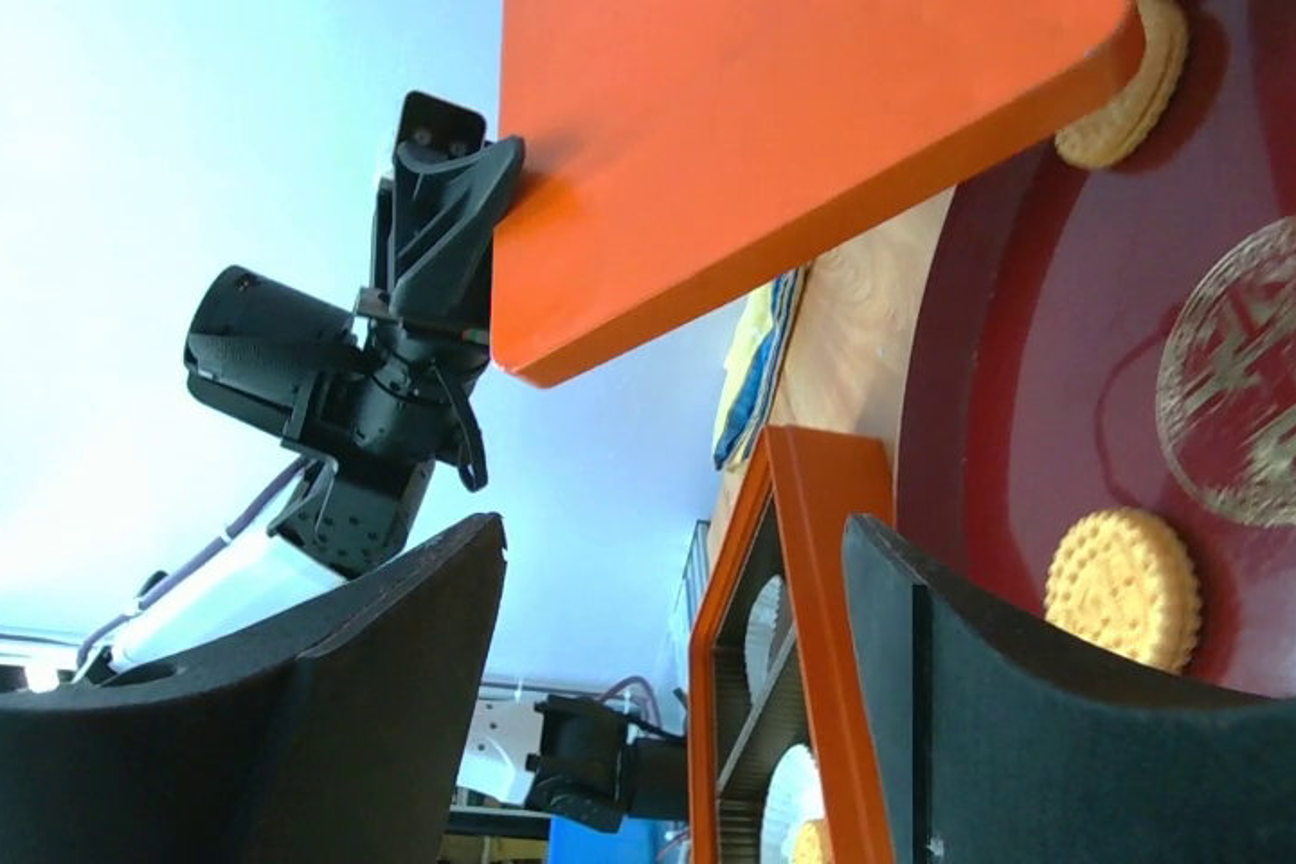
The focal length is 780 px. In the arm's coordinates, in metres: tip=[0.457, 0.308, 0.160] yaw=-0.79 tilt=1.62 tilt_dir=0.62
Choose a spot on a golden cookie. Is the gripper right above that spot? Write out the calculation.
Golden cookie: at (1120, 593)
Spot straight below the gripper: (1234, 640)
Error right in the picture: about -0.014 m
Error up in the picture: about 0.020 m
Picture right, in the arm's axes = (cos(yaw), sin(yaw)) = (cos(-0.79), sin(-0.79)) = (0.704, -0.710)
Picture up, in the arm's axes = (-sin(yaw), cos(yaw)) = (0.710, 0.704)
Move = error right * picture right + error up * picture up = -0.014 * (0.704, -0.710) + 0.020 * (0.710, 0.704) = (0.004, 0.024) m
Goal = tip + move = (0.457, 0.308) + (0.004, 0.024) = (0.461, 0.332) m
Length of the move = sqrt(0.004^2 + 0.024^2) = 0.024 m
Lined up (within 0.02 m)? 0.024 >= 0.02, so no
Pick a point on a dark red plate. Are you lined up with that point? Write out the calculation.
Dark red plate: at (1194, 350)
Spot straight below the gripper: (1234, 640)
Error right in the picture: about 0.036 m, ignoring height (the point only appears left of the landing spot because of the viewpoint)
Error up in the picture: about 0.063 m
Picture right, in the arm's axes = (cos(yaw), sin(yaw)) = (cos(-0.79), sin(-0.79)) = (0.704, -0.710)
Picture up, in the arm's axes = (-sin(yaw), cos(yaw)) = (0.710, 0.704)
Move = error right * picture right + error up * picture up = 0.036 * (0.704, -0.710) + 0.063 * (0.710, 0.704) = (0.070, 0.019) m
Goal = tip + move = (0.457, 0.308) + (0.070, 0.019) = (0.527, 0.327) m
Length of the move = sqrt(0.070^2 + 0.019^2) = 0.073 m
Lined up (within 0.02 m)? 0.073 >= 0.02, so no
